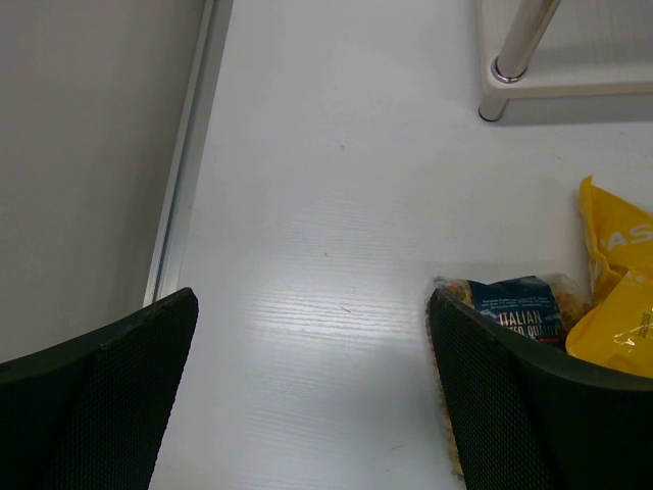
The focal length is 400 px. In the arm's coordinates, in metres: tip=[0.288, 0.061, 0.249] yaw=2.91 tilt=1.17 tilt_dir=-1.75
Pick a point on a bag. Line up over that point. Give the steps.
Bag: at (613, 337)
Spot straight below the gripper: (352, 336)
Gap right in the picture ~ 0.184 m
Gap up in the picture ~ -0.008 m
Picture right, in the arm's axes = (cos(yaw), sin(yaw)) = (cos(2.91), sin(2.91)) = (-0.973, 0.230)
Picture up, in the arm's axes = (-sin(yaw), cos(yaw)) = (-0.230, -0.973)
Move = gap right * picture right + gap up * picture up = 0.184 * (-0.973, 0.230) + (-0.008) * (-0.230, -0.973) = (-0.177, 0.050) m
New position = tip + move = (0.288, 0.061) + (-0.177, 0.050) = (0.111, 0.111) m
Distance to move = sqrt((-0.177)**2 + 0.050**2) = 0.184 m
Already lined up (within 0.02 m)? 0.184 >= 0.02, so no
